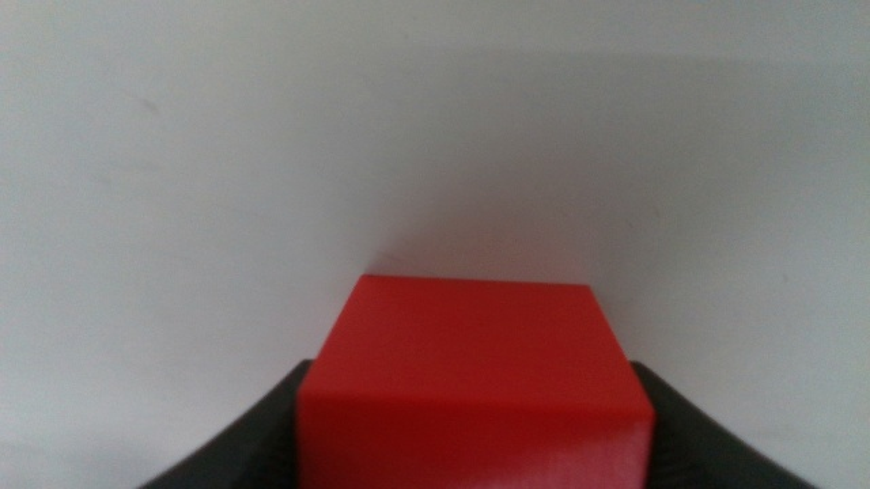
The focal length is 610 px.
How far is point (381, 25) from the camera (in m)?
0.114
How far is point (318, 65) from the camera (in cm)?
11.7
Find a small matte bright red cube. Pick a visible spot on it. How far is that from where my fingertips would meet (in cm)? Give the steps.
Where the fingertips would meet: at (464, 412), depth ~ 11.9 cm
Small matte bright red cube: at (472, 391), depth ~ 8.9 cm
Forward = object depth - fingertip depth = 8.9 - 11.9 = -3.0 cm
Right of the fingertips ~ -0.1 cm
Down from the fingertips ~ -1.1 cm
Straight-line distance = sqrt(forward**2 + right**2 + down**2) = sqrt((-3.0)**2 + (-0.1)**2 + (-1.1)**2) = 3.2 cm
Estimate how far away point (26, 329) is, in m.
0.134
